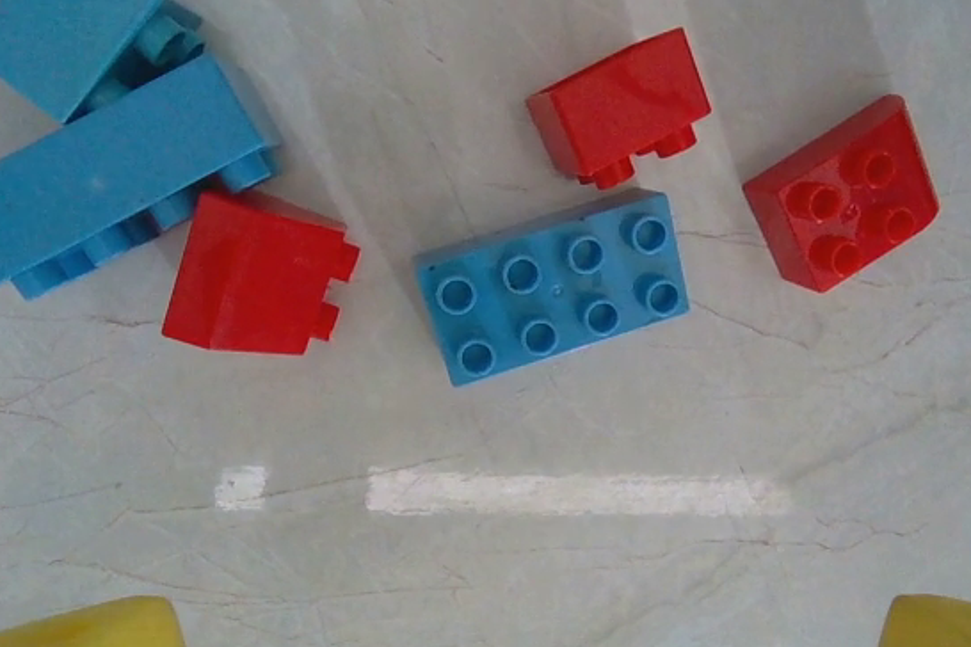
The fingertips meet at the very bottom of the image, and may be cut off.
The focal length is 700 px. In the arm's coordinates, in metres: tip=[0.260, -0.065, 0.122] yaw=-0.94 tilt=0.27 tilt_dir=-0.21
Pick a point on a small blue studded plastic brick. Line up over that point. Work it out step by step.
Small blue studded plastic brick: at (584, 276)
Spot straight below the gripper: (450, 393)
Gap right in the image ~ 0.032 m
Gap up in the image ~ 0.035 m
Image right, in the arm's axes = (cos(yaw), sin(yaw)) = (cos(-0.94), sin(-0.94)) = (0.590, -0.808)
Image up, in the arm's axes = (-sin(yaw), cos(yaw)) = (0.808, 0.590)
Move = gap right * image right + gap up * image up = 0.032 * (0.590, -0.808) + 0.035 * (0.808, 0.590) = (0.047, -0.005) m
Goal = tip + move = (0.260, -0.065) + (0.047, -0.005) = (0.307, -0.070) m
Length of the move = sqrt(0.047**2 + (-0.005)**2) = 0.047 m
Lined up already (within 0.02 m)? 0.047 >= 0.02, so no
